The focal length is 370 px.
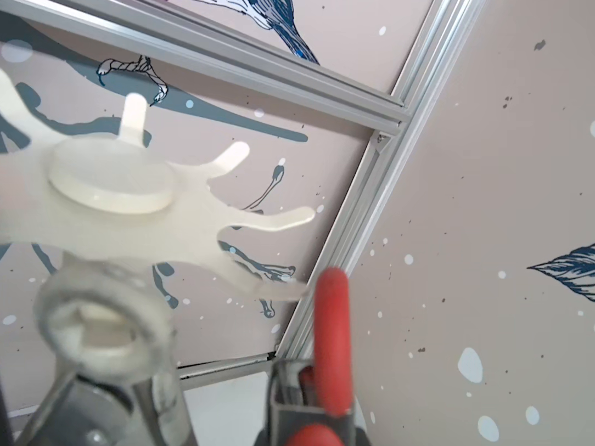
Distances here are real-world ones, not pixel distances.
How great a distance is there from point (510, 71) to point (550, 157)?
9.7cm

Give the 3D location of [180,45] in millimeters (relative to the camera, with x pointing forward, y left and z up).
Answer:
(289, 89, 126)

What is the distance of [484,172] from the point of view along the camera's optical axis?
39.8 cm

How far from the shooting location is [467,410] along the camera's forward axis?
1.319ft

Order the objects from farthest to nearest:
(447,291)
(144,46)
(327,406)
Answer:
(447,291), (144,46), (327,406)

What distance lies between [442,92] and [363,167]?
0.126m

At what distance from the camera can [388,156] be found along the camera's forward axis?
47.1cm

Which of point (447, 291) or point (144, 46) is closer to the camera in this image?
point (144, 46)

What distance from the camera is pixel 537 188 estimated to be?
0.356 m

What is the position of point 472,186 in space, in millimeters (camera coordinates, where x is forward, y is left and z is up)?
(408, -196, 38)

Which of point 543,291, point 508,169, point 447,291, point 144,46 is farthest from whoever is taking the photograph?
point 447,291

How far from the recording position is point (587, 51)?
329 mm

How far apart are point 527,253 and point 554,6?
22.1 cm

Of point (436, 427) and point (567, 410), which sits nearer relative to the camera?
point (567, 410)

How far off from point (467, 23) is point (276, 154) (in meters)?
0.257

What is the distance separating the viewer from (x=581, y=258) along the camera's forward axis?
325mm

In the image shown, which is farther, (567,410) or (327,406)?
(567,410)

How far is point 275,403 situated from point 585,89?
39.4 cm

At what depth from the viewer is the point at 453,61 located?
0.431 metres

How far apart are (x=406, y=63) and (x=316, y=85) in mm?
154

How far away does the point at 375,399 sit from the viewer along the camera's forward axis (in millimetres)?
508

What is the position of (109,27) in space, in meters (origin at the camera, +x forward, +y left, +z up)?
(0.258, 0.127, 0.123)

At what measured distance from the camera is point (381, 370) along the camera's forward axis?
50.0 centimetres
